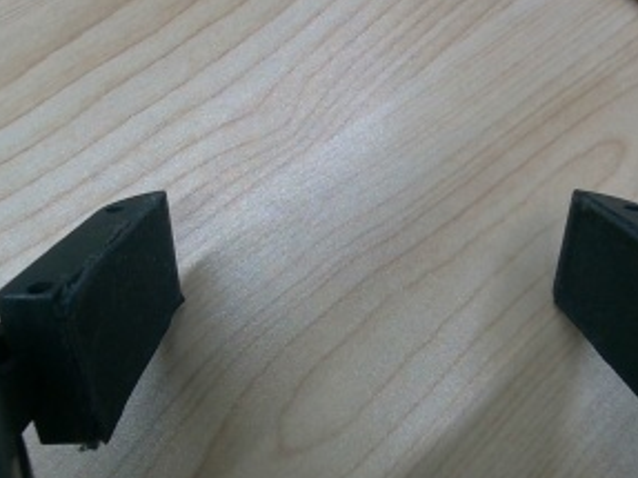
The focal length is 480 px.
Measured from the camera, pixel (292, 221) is 10.9 cm away.
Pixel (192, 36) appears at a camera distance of 13.1 cm.
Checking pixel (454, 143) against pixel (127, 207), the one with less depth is pixel (127, 207).
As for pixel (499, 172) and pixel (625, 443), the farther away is pixel (499, 172).
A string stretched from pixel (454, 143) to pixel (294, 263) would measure 4.9 cm.
